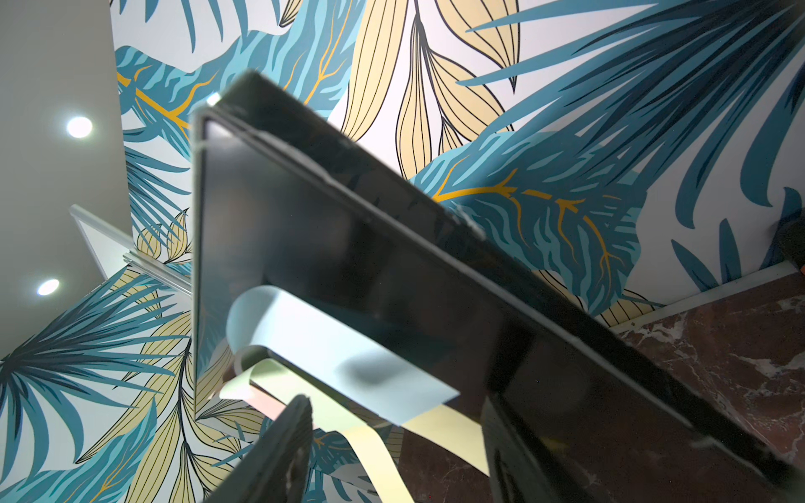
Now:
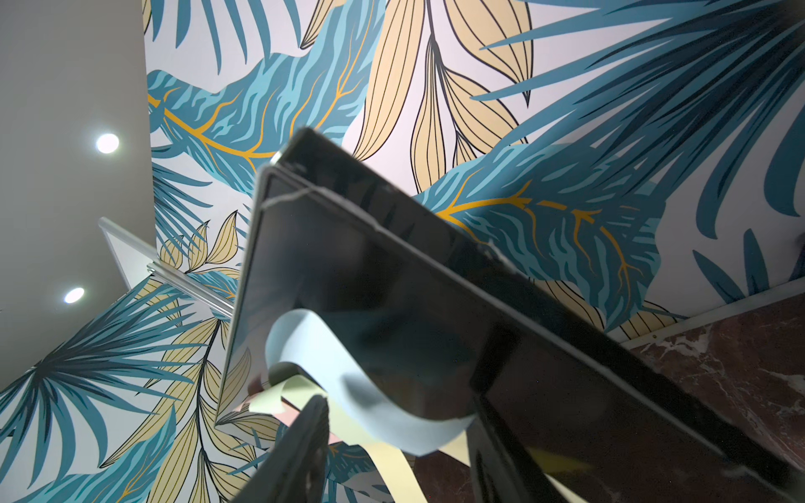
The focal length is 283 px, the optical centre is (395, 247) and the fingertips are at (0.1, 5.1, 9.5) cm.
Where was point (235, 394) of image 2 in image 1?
[213, 384]
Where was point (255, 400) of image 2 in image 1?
[226, 386]
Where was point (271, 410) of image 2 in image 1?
[242, 396]
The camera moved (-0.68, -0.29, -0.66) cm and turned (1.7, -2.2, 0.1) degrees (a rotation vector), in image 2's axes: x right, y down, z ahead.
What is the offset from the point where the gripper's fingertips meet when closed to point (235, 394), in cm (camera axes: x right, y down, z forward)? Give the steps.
Same point in image 1: (213, 384)
Lens distortion: small
Corrected for the turn = (213, 384) rotated by (-1.7, 2.2, -0.1) degrees = (226, 391)
Disparity in x = 226 - 235 = -9 px, too small to triangulate
Depth by eye ~ 19.6 cm
Right of the camera ~ -11.2 cm
Down from the camera ~ 9.6 cm
Offset = (right, down, depth) - fingertips = (-11.2, 9.6, 19.6) - (0.1, 5.1, 9.5) = (-11.3, 4.5, 10.1) cm
Is that point where the fingertips would close? no
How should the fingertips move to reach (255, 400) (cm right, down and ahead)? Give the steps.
Same point in image 1: (226, 386)
Lens distortion: small
Corrected for the turn = (226, 386) rotated by (-1.7, 2.2, -0.1) degrees = (238, 394)
Disparity in x = 238 - 255 = -17 px
Pixels from centre = 238 - 395 = -157 px
Depth = (focal length * move right - pixels from centre * move ahead) / disparity = (283 * (-0.68) - (-157) * (-0.66)) / (-17) = (-192.44 - 103.62) / (-17) = -296.06 / (-17) = 17.4 cm
Right of the camera ~ -8.7 cm
Down from the camera ~ 8.8 cm
Offset = (right, down, depth) - fingertips = (-8.7, 8.8, 17.4) - (0.1, 5.1, 9.5) = (-8.8, 3.7, 7.9) cm
Is that point where the fingertips would close? no
